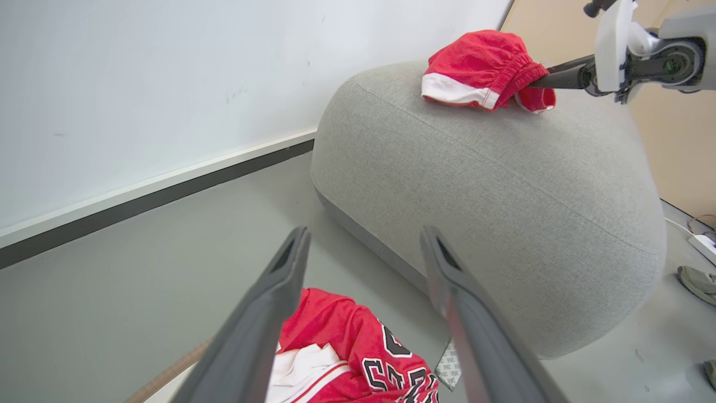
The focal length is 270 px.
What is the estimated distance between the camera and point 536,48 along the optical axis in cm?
123.9

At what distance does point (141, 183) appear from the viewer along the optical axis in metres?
0.50

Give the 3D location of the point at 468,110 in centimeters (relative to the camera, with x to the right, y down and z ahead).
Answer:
(16.2, -15.4, 39.9)

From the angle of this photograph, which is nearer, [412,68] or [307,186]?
[412,68]

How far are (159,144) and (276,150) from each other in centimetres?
27.4

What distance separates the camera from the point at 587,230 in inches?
12.49

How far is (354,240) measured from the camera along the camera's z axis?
2.044 feet

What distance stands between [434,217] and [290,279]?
1.148 ft

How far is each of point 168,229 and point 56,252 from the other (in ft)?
0.56

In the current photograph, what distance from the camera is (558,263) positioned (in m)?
0.33

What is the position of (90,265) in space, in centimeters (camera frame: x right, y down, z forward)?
(-45.4, 8.7, 43.8)

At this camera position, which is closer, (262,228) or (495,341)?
(495,341)

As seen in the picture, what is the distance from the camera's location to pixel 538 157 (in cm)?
35.6

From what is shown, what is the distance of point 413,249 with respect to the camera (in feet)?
1.50

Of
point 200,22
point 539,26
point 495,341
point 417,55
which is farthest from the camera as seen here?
point 539,26

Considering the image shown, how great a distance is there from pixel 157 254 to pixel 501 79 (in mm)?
627

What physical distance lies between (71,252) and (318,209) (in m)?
0.46

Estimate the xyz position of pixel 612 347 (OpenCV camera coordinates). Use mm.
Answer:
(573, 301, 585)

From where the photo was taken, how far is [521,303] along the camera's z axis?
0.37m

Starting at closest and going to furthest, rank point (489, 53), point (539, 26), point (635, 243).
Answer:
point (635, 243), point (489, 53), point (539, 26)

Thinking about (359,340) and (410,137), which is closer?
(359,340)

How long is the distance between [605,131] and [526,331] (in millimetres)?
351

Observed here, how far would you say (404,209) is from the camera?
1.417 ft
